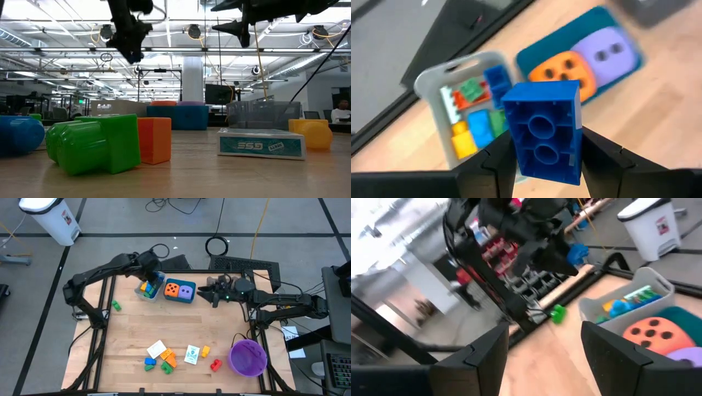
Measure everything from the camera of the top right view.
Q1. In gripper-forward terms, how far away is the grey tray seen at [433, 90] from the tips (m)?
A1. Roughly 0.17 m.

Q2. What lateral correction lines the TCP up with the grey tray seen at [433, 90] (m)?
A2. Left: 0.16 m.

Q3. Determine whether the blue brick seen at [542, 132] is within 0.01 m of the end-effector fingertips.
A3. No.

